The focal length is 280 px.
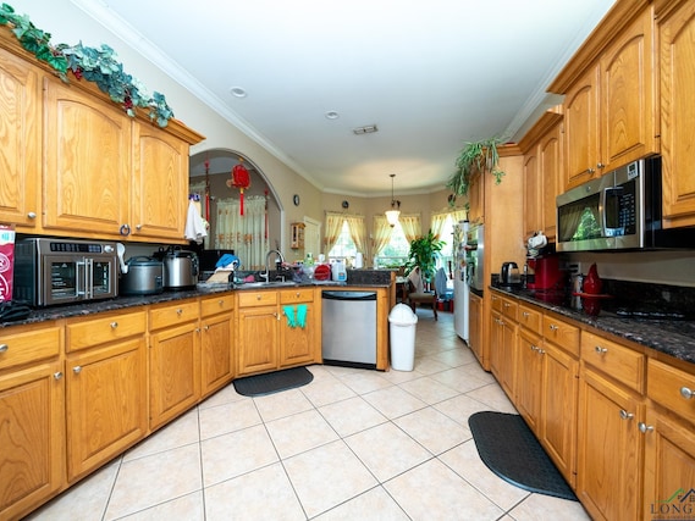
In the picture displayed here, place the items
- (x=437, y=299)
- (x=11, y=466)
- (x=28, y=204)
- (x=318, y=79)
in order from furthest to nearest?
(x=437, y=299) → (x=318, y=79) → (x=28, y=204) → (x=11, y=466)

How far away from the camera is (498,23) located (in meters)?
2.00

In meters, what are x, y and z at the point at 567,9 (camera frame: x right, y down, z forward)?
(1.46, -1.67, 1.88)

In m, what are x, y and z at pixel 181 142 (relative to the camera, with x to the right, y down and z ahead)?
(-1.34, -0.95, 2.23)

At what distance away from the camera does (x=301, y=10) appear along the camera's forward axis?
6.18 ft

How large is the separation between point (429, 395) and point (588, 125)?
2178 millimetres

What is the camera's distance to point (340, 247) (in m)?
6.88

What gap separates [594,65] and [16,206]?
10.3ft

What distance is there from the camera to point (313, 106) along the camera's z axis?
311 cm

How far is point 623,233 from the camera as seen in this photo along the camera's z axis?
1.36 meters

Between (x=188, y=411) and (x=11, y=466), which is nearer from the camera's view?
(x=11, y=466)

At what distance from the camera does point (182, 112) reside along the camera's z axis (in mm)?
2558

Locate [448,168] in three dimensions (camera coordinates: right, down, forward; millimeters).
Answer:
(1894, -1714, 5266)

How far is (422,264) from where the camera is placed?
596cm

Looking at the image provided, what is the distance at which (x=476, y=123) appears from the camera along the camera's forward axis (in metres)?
3.52

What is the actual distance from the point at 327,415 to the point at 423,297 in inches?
141

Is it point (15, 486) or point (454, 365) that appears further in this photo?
point (454, 365)

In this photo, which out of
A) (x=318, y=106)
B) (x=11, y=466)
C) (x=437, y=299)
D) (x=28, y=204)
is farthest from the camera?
(x=437, y=299)

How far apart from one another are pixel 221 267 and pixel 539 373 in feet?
9.30

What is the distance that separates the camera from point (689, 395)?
30.6 inches

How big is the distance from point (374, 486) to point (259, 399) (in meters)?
1.20

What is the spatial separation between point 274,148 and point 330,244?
115 inches

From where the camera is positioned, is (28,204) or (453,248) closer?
(28,204)
